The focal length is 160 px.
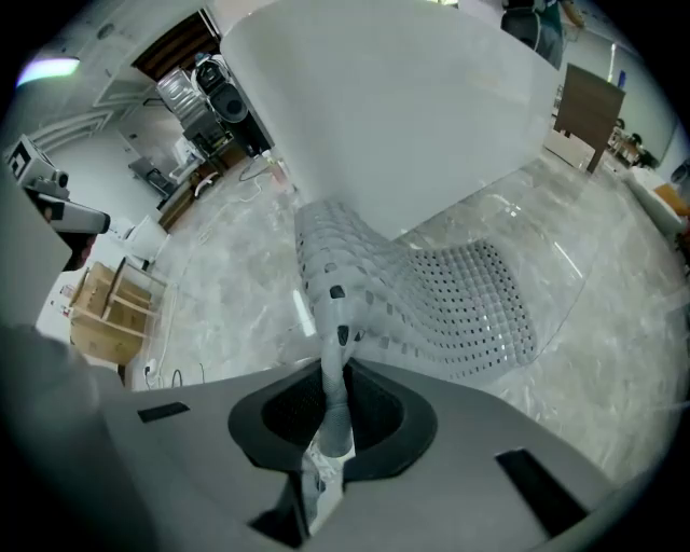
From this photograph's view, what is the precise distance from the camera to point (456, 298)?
30.7 centimetres

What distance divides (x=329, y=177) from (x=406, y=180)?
20.0 centimetres

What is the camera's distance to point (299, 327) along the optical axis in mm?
470

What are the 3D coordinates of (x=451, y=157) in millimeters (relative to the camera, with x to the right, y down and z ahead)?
(293, -324, 340)

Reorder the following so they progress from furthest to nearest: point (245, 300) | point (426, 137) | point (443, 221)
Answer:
point (245, 300) → point (443, 221) → point (426, 137)

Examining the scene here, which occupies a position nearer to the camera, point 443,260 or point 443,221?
point 443,260

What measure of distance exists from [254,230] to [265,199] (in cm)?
26.5

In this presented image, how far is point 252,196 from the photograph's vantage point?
1008mm

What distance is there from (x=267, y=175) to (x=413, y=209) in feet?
4.062

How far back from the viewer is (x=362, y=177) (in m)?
0.310

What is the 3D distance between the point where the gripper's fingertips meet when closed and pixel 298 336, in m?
0.397

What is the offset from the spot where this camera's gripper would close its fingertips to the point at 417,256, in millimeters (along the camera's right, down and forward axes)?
(213, -110, 324)

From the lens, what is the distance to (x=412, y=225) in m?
0.496

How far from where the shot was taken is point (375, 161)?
0.289 metres

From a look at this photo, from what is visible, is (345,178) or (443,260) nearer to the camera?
(345,178)

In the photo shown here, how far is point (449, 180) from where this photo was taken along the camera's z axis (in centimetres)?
40.6

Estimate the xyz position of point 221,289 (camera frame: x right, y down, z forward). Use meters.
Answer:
(-0.580, 0.063, 0.665)

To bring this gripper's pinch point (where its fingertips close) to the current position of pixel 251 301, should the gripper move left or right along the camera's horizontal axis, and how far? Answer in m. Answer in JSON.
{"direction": "left", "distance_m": 0.347}

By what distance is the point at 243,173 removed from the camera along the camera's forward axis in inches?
57.03

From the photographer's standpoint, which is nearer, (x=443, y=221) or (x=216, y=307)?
(x=443, y=221)

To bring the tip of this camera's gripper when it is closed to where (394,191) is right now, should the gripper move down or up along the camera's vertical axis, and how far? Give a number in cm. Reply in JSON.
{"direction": "up", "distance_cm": 26.3}

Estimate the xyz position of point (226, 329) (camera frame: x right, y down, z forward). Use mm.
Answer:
(-469, 213, 553)

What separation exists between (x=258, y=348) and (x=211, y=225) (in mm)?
1151

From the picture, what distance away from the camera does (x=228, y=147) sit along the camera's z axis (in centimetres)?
169.9

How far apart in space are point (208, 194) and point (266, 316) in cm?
220.1

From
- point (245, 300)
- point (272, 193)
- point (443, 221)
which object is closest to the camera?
point (443, 221)

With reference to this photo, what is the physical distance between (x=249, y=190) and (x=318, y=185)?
1.174 meters
